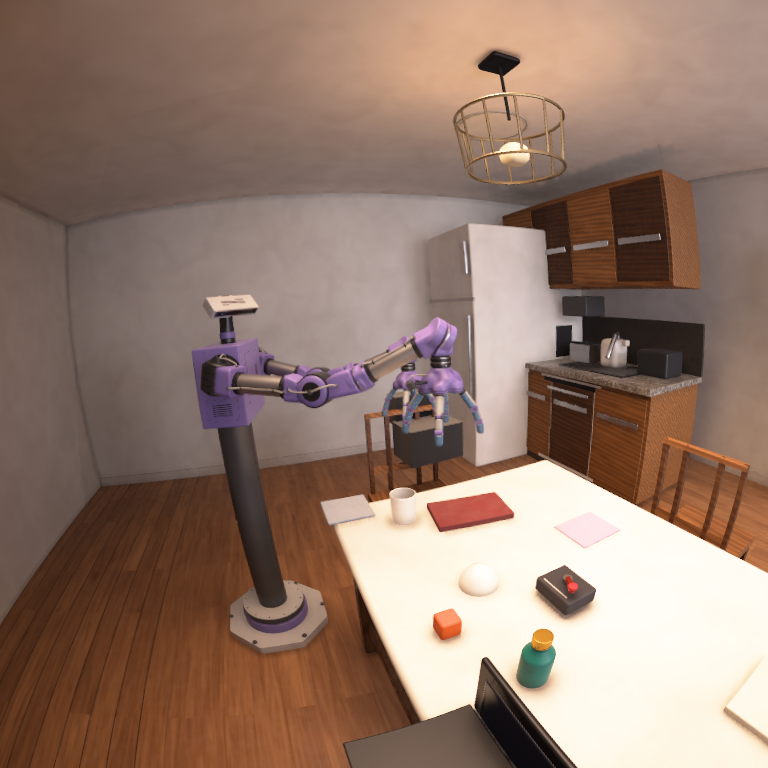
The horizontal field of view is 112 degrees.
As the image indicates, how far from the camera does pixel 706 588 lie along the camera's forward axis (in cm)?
71.3

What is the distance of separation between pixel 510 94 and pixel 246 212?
112.70 inches

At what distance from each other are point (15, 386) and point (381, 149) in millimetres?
3263

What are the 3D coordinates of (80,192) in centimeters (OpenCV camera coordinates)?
(-237.6, -149.9, 215.4)

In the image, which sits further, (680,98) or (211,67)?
(680,98)

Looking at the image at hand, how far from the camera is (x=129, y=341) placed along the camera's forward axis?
319.3 centimetres

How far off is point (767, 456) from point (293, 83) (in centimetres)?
435.5

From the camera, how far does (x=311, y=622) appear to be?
1667 millimetres

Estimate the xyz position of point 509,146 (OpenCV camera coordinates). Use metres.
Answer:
(0.535, -1.012, 1.398)

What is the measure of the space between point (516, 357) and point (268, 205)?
275.8 cm

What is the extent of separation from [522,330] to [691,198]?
1.948m

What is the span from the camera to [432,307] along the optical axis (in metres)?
4.016

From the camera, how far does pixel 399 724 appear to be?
110.6cm

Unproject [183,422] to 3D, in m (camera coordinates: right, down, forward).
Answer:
(-1.967, 0.378, 3.487)

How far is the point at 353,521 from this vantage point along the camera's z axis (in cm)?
136.1

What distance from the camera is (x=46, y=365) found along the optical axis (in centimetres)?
247.8

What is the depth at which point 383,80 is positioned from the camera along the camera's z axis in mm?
1568

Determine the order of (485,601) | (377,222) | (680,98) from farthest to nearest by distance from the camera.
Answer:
(377,222) → (680,98) → (485,601)

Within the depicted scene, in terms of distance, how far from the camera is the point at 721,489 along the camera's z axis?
2.340 metres

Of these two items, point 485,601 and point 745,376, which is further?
point 745,376

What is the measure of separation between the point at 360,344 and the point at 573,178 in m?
2.697

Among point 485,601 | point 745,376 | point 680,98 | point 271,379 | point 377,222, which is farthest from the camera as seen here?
point 377,222

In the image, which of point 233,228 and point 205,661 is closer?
point 205,661
